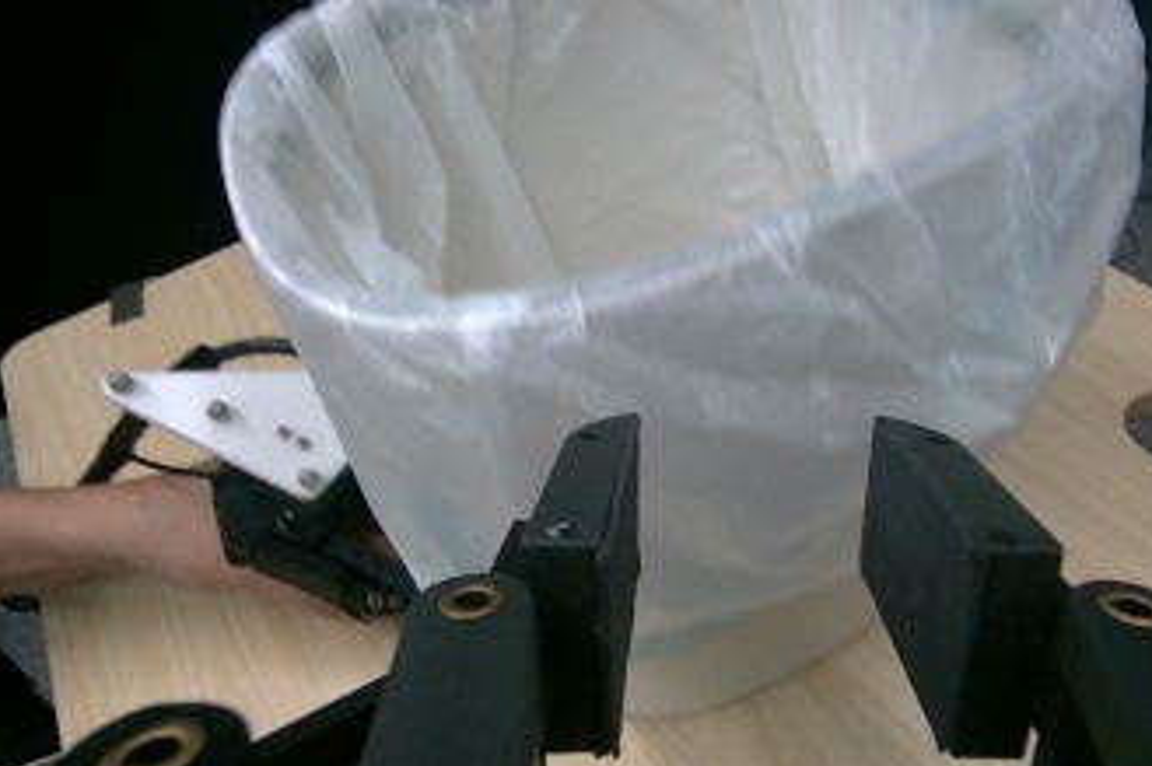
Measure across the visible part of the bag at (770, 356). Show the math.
True span ≈ 14.8 cm
Opposite edges: (302, 356), (1062, 356)
Span in pixels = 1062 - 302 = 760 px
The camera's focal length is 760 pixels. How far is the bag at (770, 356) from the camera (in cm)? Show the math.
Distance from the camera = focal length × true span / span in pixels = 760 × 14.8 / 760 = 14.8 cm
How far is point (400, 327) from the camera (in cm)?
13.2
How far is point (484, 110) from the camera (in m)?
0.267
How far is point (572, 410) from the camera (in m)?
0.135
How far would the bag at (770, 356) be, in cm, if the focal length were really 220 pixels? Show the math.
Distance from the camera = focal length × true span / span in pixels = 220 × 14.8 / 760 = 4.3 cm
